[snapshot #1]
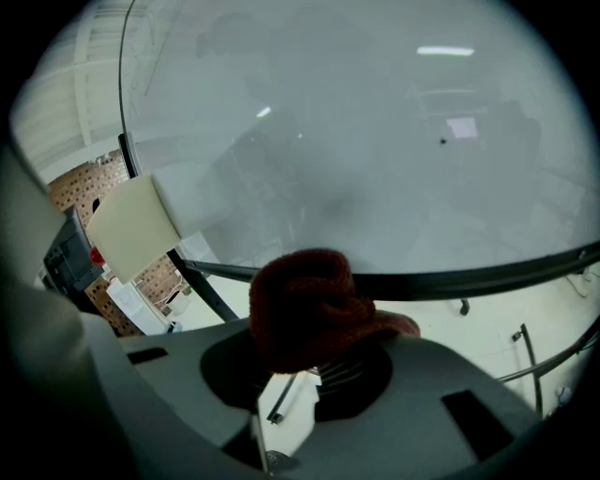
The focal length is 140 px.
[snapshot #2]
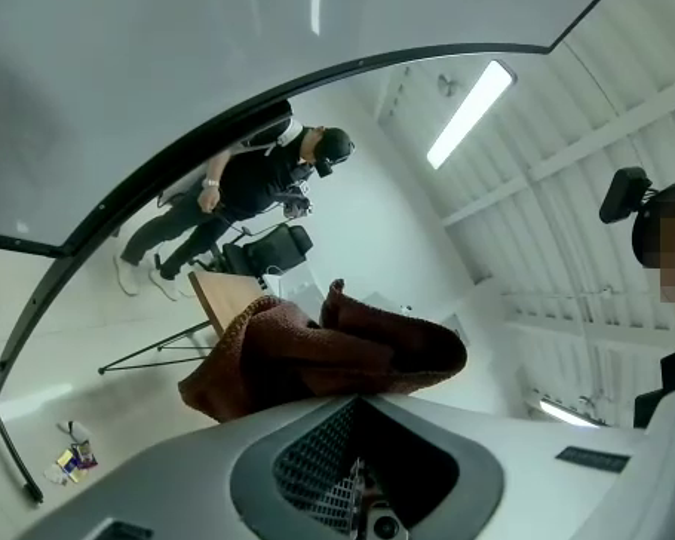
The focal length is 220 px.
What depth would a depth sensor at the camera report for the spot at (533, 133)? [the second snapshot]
3.7 feet.
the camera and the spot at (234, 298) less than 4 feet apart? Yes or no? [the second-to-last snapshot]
No.
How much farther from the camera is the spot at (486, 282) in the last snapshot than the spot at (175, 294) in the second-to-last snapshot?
2.9 feet.
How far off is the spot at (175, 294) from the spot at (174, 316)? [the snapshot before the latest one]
1.0 feet.
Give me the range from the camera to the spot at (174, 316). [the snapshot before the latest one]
4.7 feet.
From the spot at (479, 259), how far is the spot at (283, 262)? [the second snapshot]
7.8 feet.
